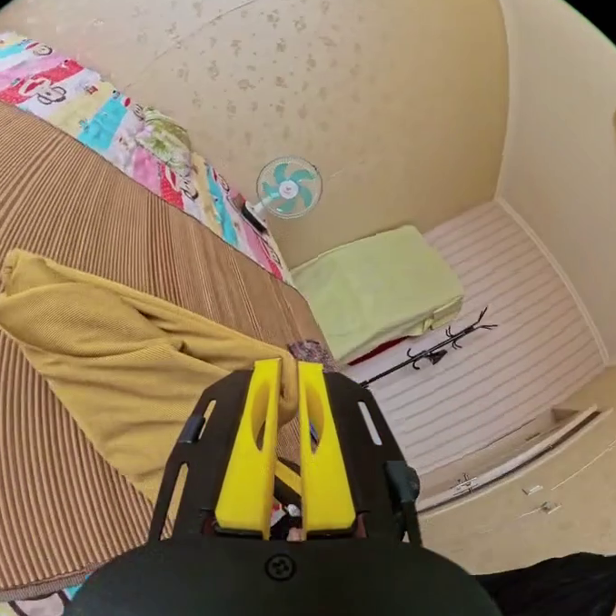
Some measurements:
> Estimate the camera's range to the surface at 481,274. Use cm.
The depth of the surface at 481,274 is 266.2 cm.
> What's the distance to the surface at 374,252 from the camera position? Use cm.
From the lens, the surface at 374,252 is about 268.7 cm away.
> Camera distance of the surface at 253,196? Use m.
Measured from the camera, the surface at 253,196 is 1.888 m away.
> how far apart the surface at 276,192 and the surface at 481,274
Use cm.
The Euclidean distance from the surface at 276,192 to the surface at 481,274 measures 244.3 cm.
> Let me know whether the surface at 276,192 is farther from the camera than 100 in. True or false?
false
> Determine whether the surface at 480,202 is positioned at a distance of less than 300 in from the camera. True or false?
true
